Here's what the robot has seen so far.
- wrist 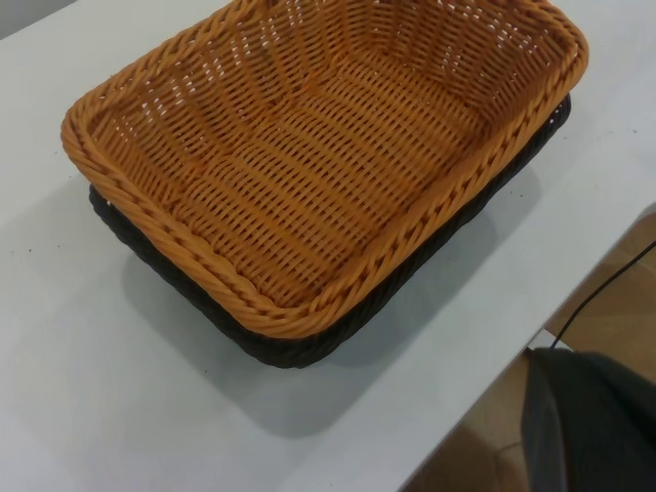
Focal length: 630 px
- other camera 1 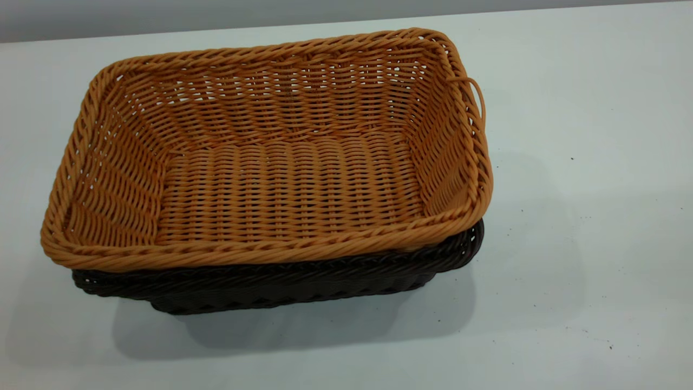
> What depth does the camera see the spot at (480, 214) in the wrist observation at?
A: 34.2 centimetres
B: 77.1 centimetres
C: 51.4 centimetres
C
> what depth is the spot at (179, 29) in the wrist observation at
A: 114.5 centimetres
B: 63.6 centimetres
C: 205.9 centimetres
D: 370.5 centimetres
B
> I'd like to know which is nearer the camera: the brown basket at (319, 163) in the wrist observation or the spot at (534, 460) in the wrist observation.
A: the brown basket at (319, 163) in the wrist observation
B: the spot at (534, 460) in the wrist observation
B
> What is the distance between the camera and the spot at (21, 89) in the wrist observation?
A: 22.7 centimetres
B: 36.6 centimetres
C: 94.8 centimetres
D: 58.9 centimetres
D
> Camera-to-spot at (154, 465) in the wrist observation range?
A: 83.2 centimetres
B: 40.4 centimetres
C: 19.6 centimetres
B
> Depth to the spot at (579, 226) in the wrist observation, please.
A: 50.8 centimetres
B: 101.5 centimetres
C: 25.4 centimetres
A
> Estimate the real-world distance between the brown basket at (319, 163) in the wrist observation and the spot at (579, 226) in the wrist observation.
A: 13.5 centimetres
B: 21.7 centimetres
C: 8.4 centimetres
B
